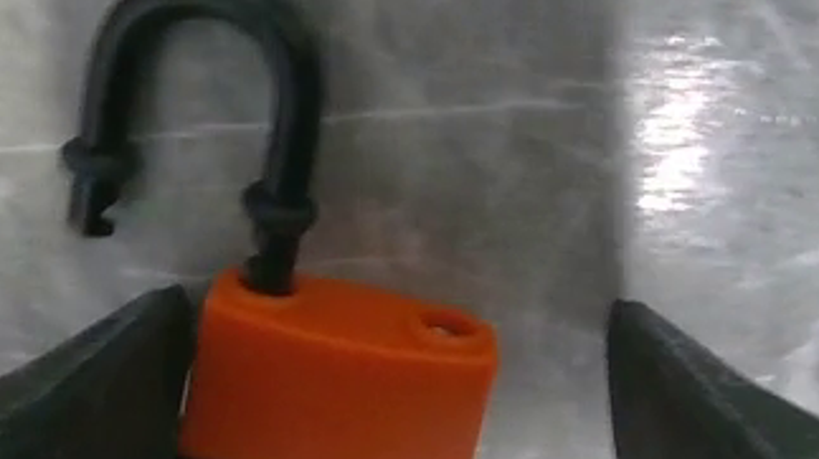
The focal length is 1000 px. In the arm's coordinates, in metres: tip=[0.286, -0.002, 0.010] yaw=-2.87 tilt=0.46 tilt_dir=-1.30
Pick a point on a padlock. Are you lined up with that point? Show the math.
Padlock: pixel (335, 394)
Where the gripper would land: (398, 322)
Offset right in the image ~ -0.007 m
Offset up in the image ~ 0.002 m
Image right, in the arm's axes = (cos(yaw), sin(yaw)) = (cos(-2.87), sin(-2.87)) = (-0.963, -0.268)
Image up, in the arm's axes = (-sin(yaw), cos(yaw)) = (0.268, -0.963)
Move = offset right * image right + offset up * image up = -0.007 * (-0.963, -0.268) + 0.002 * (0.268, -0.963) = (0.007, 0.000) m
New position = tip + move = (0.286, -0.002) + (0.007, 0.000) = (0.293, -0.002) m
Distance to move = sqrt(0.007**2 + 0.000**2) = 0.007 m
Lined up (within 0.02 m)? 0.007 < 0.02, so yes
